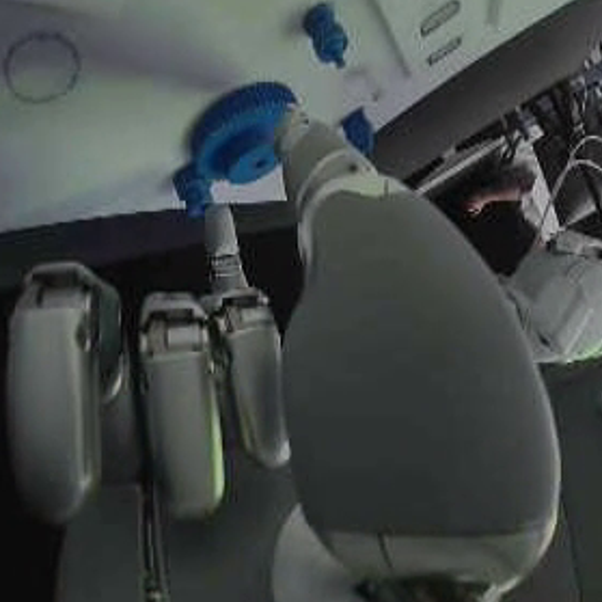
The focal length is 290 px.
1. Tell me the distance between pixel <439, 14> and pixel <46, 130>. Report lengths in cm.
Somewhere around 18 cm.
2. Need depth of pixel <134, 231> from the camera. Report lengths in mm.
Estimated at 201 mm.
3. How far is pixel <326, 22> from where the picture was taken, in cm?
9 cm from the camera.
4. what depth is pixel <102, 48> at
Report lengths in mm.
Around 63 mm.
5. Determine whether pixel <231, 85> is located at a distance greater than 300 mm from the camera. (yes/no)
No
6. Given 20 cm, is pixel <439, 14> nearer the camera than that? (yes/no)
Yes
